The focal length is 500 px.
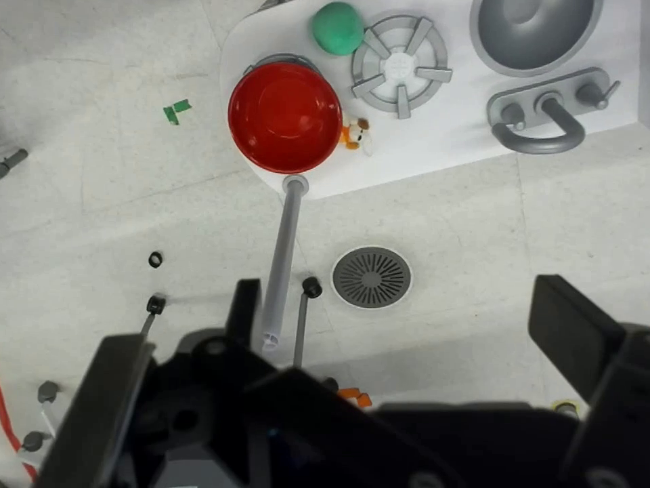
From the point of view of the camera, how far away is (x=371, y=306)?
5.009 ft

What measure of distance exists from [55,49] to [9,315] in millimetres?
961

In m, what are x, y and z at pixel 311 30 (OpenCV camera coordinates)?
(-0.019, -0.299, 0.697)

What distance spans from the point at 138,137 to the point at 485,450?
1.33 m

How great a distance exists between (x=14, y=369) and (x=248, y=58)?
167.7 cm

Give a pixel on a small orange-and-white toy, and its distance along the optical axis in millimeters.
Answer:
(355,133), 770 millimeters

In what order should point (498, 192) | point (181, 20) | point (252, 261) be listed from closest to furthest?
point (181, 20), point (498, 192), point (252, 261)

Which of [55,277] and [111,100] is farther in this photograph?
[55,277]

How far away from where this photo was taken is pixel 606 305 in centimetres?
146.2

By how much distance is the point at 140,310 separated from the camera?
1601 millimetres

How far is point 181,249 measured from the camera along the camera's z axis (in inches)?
57.37

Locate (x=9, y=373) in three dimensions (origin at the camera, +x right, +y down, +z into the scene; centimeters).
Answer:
(-118.2, 48.4, 182.7)

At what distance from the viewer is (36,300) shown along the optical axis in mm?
1610

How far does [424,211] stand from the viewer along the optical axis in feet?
4.38

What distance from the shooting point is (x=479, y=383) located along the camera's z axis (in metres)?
1.68

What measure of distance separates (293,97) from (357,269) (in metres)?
0.78

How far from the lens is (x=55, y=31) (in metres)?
1.14

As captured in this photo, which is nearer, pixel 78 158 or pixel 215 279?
pixel 78 158
